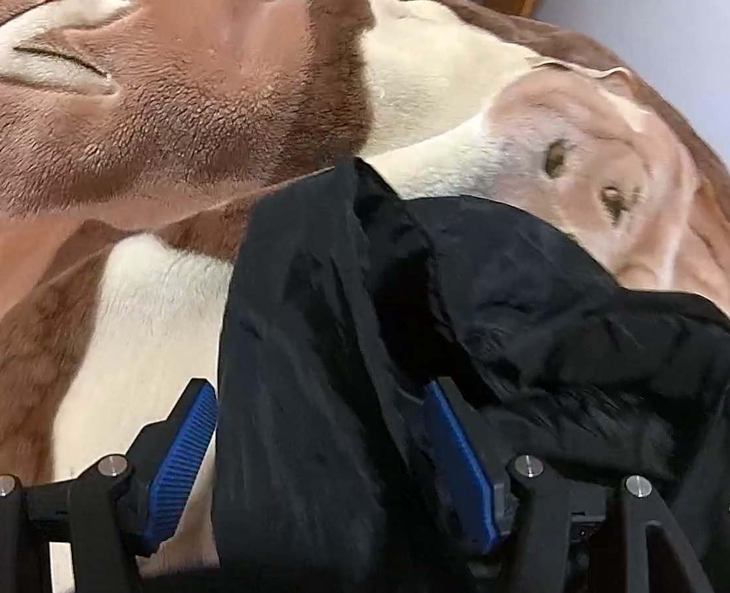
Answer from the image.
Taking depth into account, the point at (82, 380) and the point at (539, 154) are 13.6 inches apart.
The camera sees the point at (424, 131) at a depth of 10.4 inches.
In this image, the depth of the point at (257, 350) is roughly 5.3 inches.
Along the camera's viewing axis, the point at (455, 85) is 10.8 inches out.
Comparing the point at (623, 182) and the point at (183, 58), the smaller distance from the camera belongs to the point at (183, 58).
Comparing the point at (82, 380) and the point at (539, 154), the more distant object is the point at (539, 154).
